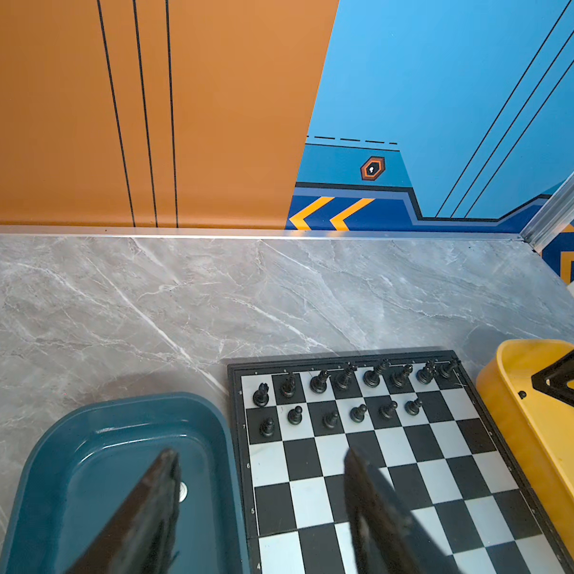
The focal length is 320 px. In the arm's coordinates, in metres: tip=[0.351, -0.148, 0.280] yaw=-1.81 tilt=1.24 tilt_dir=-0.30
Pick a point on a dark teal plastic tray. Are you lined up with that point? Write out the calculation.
Dark teal plastic tray: pixel (93, 453)
Going straight down, the gripper lands at: (207, 565)
Offset right in the picture ~ -0.119 m
Offset up in the picture ~ 0.078 m
Picture right, in the arm's axes = (cos(yaw), sin(yaw)) = (cos(-1.81), sin(-1.81)) = (-0.237, -0.972)
Picture up, in the arm's axes = (-sin(yaw), cos(yaw)) = (0.972, -0.237)
Move = offset right * picture right + offset up * picture up = -0.119 * (-0.237, -0.972) + 0.078 * (0.972, -0.237) = (0.104, 0.097) m
Goal = tip + move = (0.351, -0.148) + (0.104, 0.097) = (0.455, -0.051) m
Distance to move = sqrt(0.104**2 + 0.097**2) = 0.142 m
Lined up (within 0.02 m)? 0.142 >= 0.02, so no
